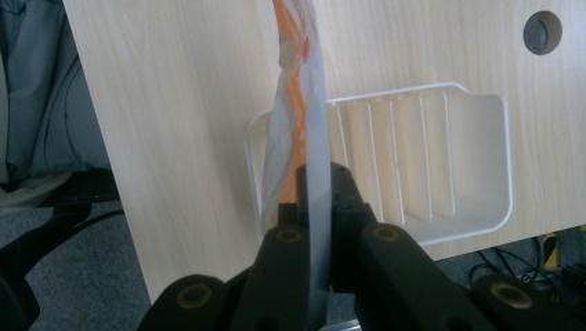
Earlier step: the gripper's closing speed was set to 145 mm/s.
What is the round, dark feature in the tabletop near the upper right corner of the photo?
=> A circular hole
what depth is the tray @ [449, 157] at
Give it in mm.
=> 296
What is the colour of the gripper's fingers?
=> Black
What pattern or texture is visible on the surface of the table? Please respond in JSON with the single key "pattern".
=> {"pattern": "wood grain"}
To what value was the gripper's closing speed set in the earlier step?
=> 145 mm/s
